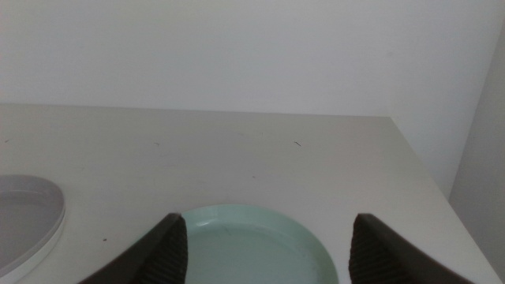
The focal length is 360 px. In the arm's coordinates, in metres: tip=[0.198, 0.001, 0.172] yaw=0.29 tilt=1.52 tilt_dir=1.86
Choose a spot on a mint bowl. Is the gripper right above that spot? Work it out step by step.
Mint bowl: at (252, 248)
Going straight down, the gripper lands: below the picture
Error right in the picture ≈ -0.011 m
Error up in the picture ≈ 0.177 m
Picture right, in the arm's axes = (cos(yaw), sin(yaw)) = (cos(0.29), sin(0.29)) = (0.958, 0.286)
Picture up, in the arm's axes = (-sin(yaw), cos(yaw)) = (-0.286, 0.958)
Move = error right × picture right + error up × picture up = -0.011 × (0.958, 0.286) + 0.177 × (-0.286, 0.958) = (-0.061, 0.166) m
Target = tip + move = (0.198, 0.001) + (-0.061, 0.166) = (0.137, 0.167) m
Length of the move = √((-0.061)² + 0.166²) = 0.177 m
Lined up (within 0.02 m)? 0.177 ≥ 0.02, so no
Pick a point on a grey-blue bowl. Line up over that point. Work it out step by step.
Grey-blue bowl: at (24, 213)
Going straight down, the gripper lands: below the picture
Error right in the picture ≈ -0.259 m
Error up in the picture ≈ 0.227 m
Picture right, in the arm's axes = (cos(yaw), sin(yaw)) = (cos(0.29), sin(0.29)) = (0.958, 0.286)
Picture up, in the arm's axes = (-sin(yaw), cos(yaw)) = (-0.286, 0.958)
Move = error right × picture right + error up × picture up = -0.259 × (0.958, 0.286) + 0.227 × (-0.286, 0.958) = (-0.313, 0.143) m
Target = tip + move = (0.198, 0.001) + (-0.313, 0.143) = (-0.115, 0.144) m
Length of the move = √((-0.313)² + 0.143²) = 0.344 m
Already lined up (within 0.02 m)? 0.344 ≥ 0.02, so no
